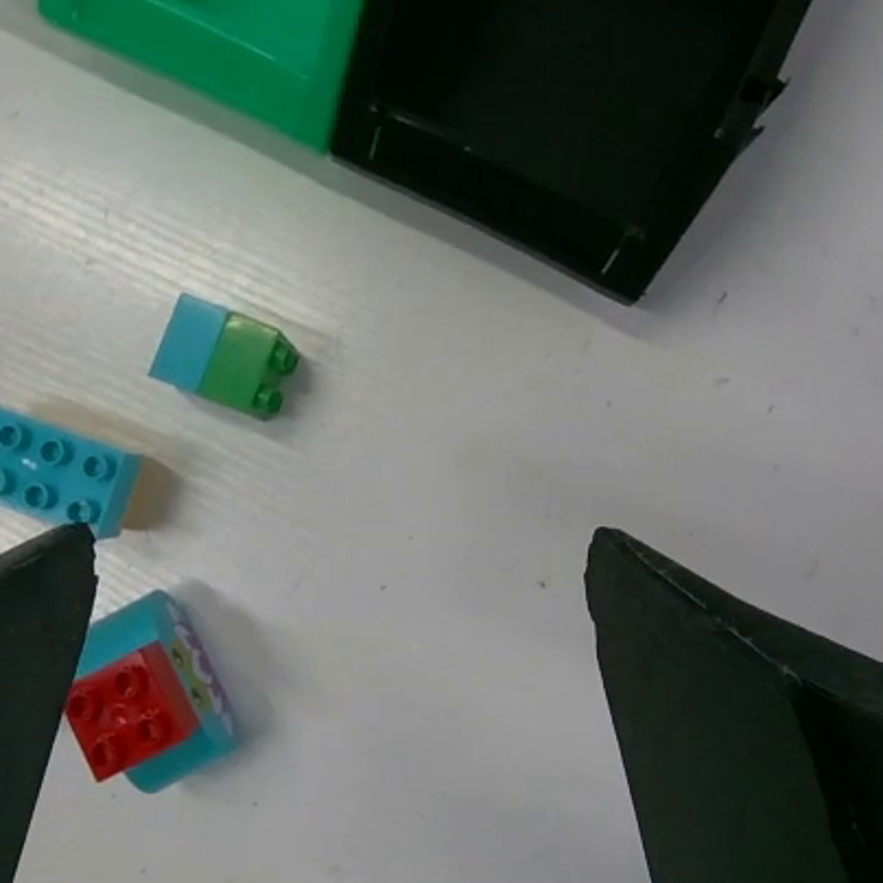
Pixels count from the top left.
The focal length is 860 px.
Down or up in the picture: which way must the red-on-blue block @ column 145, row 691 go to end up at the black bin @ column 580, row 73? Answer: Up
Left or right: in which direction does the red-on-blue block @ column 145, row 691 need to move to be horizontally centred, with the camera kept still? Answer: Right
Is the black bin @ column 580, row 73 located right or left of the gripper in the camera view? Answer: Right
